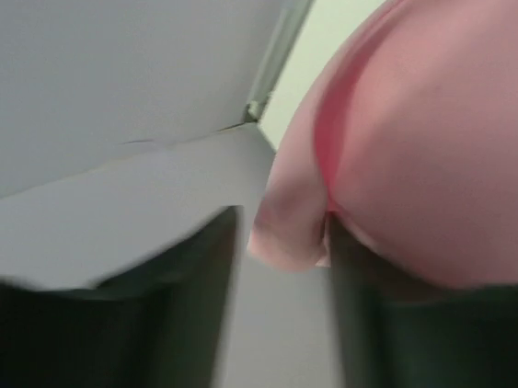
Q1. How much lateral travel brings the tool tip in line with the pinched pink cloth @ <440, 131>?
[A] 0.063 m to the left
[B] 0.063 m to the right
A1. [B] 0.063 m to the right

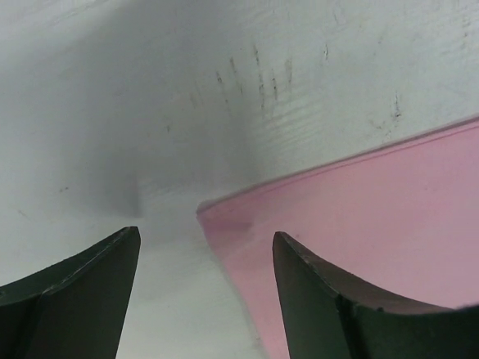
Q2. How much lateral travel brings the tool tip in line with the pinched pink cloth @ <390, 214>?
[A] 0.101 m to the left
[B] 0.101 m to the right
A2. [B] 0.101 m to the right

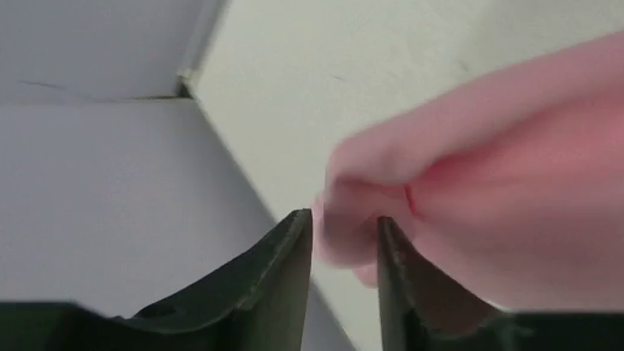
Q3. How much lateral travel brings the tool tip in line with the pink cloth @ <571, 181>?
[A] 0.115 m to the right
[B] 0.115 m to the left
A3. [A] 0.115 m to the right

